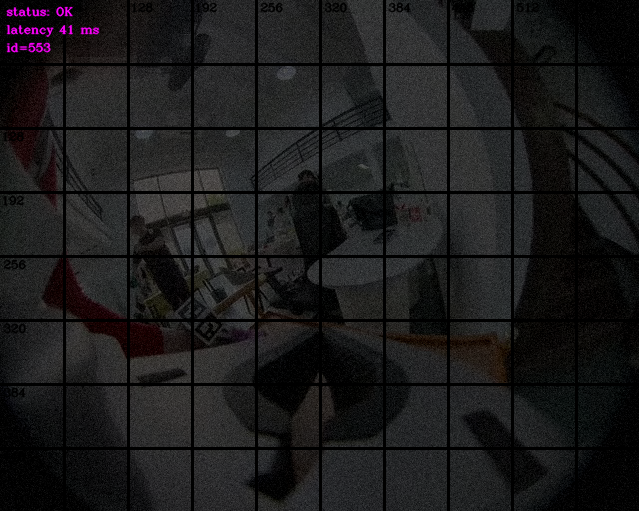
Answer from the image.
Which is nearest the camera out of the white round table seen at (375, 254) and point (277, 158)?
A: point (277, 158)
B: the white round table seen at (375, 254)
B
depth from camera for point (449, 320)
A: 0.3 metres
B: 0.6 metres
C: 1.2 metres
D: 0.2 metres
B
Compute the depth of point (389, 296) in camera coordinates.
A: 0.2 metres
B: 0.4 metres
B
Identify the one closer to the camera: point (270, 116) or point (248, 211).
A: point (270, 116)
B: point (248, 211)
A
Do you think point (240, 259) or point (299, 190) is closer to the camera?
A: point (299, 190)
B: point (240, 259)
A
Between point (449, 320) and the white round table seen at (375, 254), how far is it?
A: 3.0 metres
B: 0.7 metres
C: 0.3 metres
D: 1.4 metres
B
